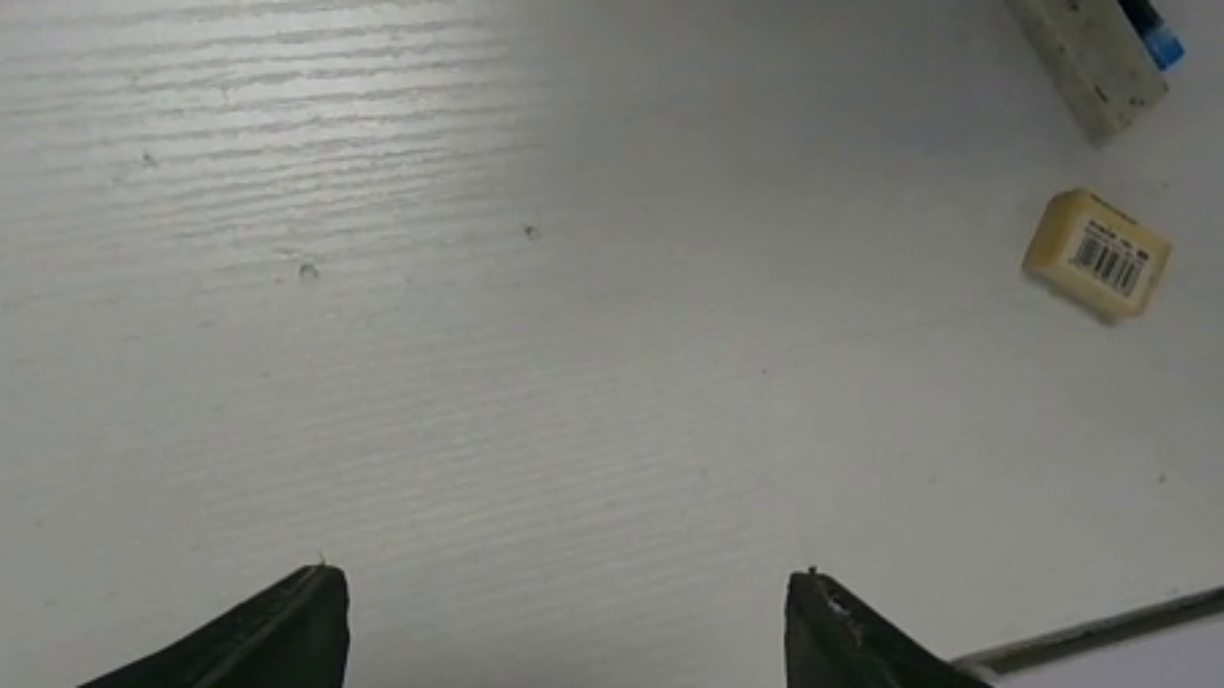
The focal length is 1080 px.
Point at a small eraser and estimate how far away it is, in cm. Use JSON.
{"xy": [1077, 28], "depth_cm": 27.6}
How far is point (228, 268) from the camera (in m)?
0.246
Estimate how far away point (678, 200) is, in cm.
26.8
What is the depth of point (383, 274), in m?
0.254
